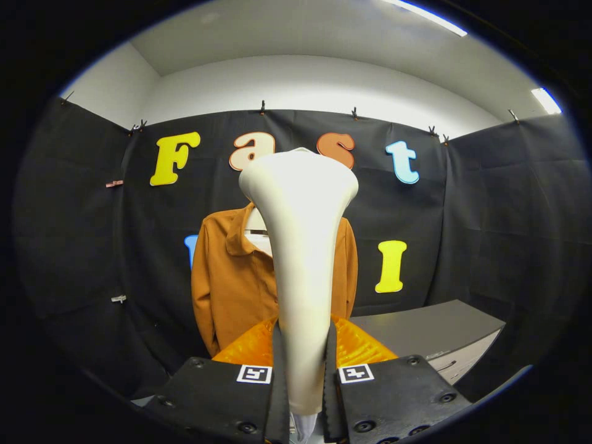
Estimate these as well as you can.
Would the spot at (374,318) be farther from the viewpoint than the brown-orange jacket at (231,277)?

yes

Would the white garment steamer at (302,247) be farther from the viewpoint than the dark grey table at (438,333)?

no

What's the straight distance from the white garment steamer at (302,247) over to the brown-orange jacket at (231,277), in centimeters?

41.0 cm

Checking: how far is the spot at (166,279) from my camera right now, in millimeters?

Somewhere near 792 mm.

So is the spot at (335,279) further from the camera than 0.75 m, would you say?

no

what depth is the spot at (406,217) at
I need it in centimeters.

About 91.2 cm from the camera.

